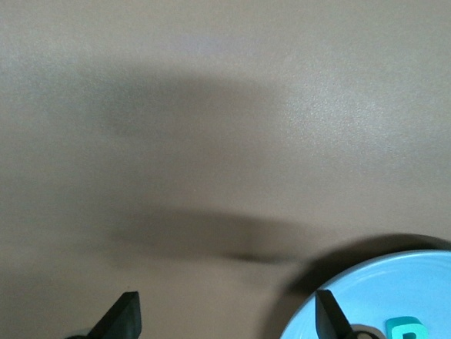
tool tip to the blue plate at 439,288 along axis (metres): 0.04
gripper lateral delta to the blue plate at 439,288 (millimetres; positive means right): 145
